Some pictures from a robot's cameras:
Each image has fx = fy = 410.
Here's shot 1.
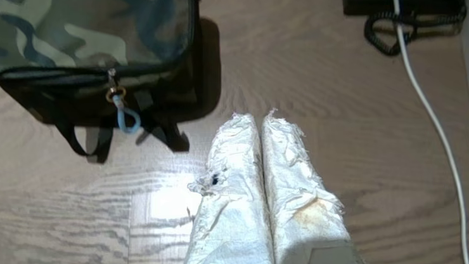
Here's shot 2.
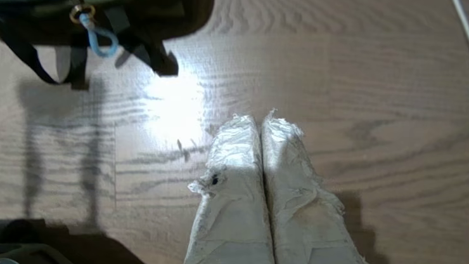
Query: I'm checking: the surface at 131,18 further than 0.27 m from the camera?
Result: yep
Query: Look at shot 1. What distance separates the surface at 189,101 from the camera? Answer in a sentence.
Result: The depth is 0.70 m.
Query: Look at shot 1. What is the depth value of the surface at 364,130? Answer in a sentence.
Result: That's 0.73 m.
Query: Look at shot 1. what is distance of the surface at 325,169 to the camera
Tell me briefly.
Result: Looks like 0.70 m.
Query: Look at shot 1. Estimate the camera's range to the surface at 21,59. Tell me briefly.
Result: 0.58 m or so.
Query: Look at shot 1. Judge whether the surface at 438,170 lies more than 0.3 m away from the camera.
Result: yep
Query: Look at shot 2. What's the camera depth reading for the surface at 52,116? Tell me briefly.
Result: Around 0.62 m.
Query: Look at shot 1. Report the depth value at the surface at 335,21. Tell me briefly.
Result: Maybe 0.79 m.
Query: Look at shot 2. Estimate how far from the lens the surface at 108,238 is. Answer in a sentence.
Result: The camera is 0.61 m from the surface at 108,238.
